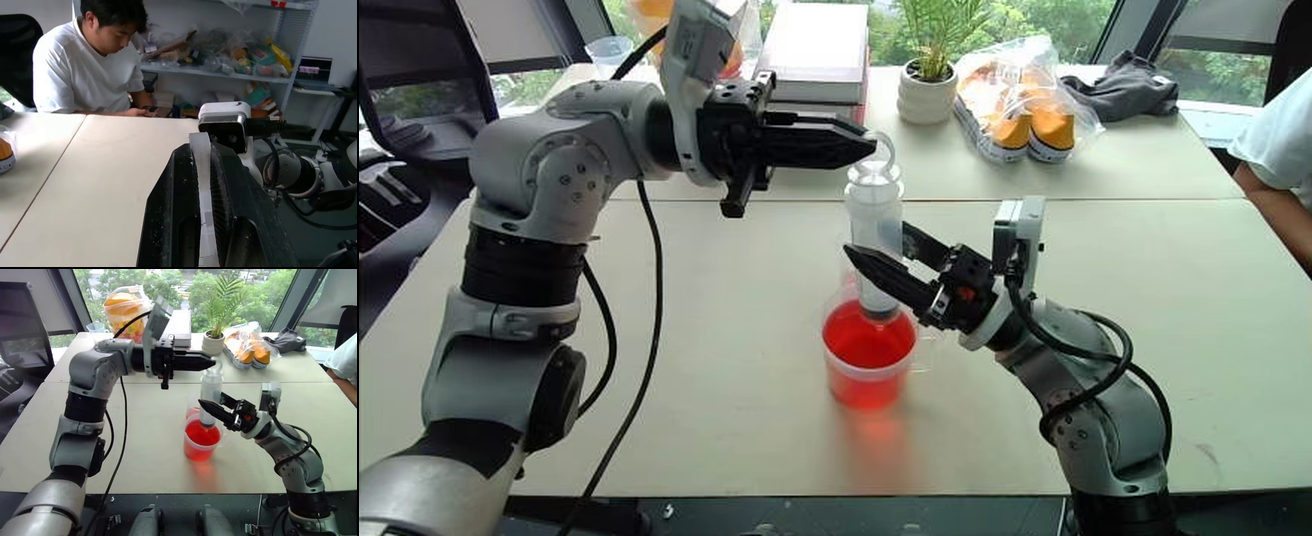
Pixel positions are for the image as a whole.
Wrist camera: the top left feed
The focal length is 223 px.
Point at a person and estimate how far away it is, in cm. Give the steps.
Pixel: (89, 67)
Edges: (33, 58), (139, 58)
Apparent size = 139 - 33 = 106 px
Real size: about 42.1 cm
Distance from the camera = focal length * real size / apparent size = 223 * 42.1 / 106 = 88.6 cm
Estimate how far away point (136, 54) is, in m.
1.014
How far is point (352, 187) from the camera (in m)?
0.299
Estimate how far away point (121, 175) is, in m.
0.461
